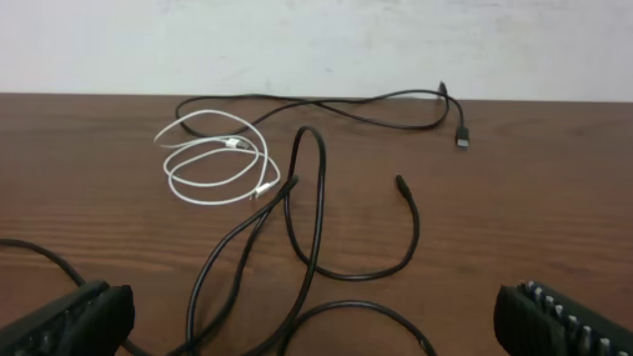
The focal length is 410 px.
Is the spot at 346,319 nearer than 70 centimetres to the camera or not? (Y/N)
Y
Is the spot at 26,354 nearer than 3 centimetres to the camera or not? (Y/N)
N
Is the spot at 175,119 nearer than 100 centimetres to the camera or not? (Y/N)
Y
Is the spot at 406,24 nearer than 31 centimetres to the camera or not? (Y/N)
N
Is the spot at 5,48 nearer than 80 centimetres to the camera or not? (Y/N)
Y
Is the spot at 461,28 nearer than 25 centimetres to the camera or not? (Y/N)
N
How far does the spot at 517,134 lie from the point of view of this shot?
approximately 52.5 centimetres
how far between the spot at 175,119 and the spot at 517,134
approximately 45.4 centimetres
